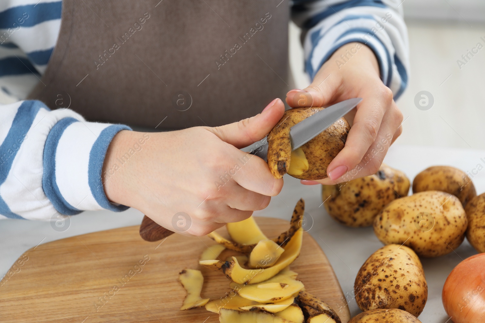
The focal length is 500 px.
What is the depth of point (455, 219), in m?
0.417
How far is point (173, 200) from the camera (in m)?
0.384
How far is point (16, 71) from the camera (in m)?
0.535
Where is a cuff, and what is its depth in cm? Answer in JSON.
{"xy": [78, 165], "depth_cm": 39.3}
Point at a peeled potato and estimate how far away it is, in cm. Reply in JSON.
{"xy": [307, 152], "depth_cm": 36.4}
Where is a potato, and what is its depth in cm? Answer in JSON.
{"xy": [423, 222], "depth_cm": 41.7}
